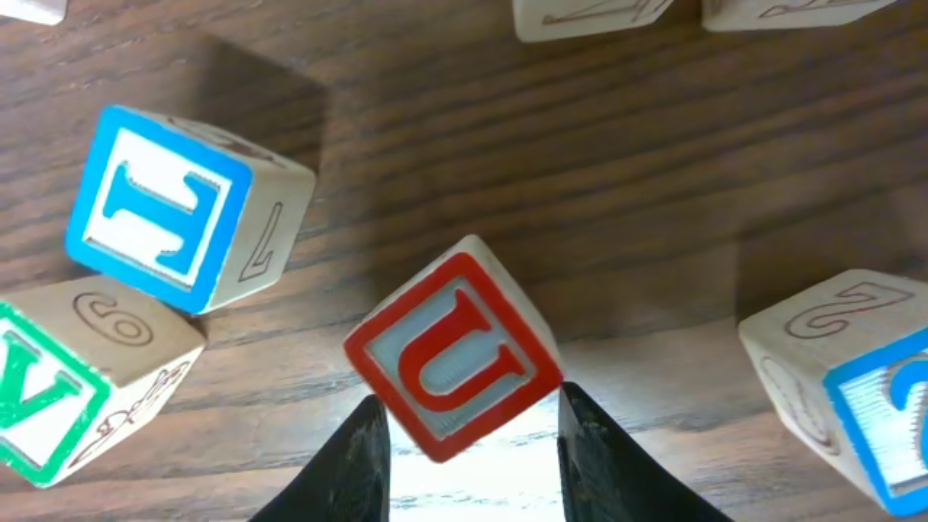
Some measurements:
If the robot finishes with the cube @ column 453, row 348 and moves on to the block @ column 192, row 203, is its sideways motion in the image to the right or left?
left
Suppose you tipped the photo onto its side so its top edge faced right. Which of the cube @ column 453, row 348 or the block @ column 192, row 203 would sit nearer the right edge?
the block
Suppose the image is cut down the middle and the two halves trade places. Would the block @ column 192, row 203 then sit in the left-hand half?
no
